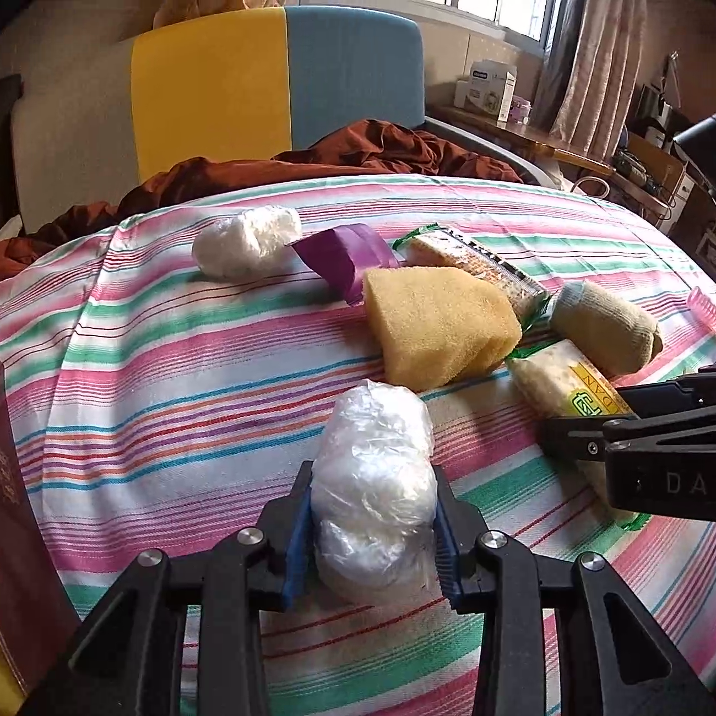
Grasp planning: width of the plastic wad?
(A) 0.036 metres
(B) 0.063 metres
A
What's the z-distance of the plastic wad from the camera?
(A) 0.087 metres
(B) 0.149 metres
A
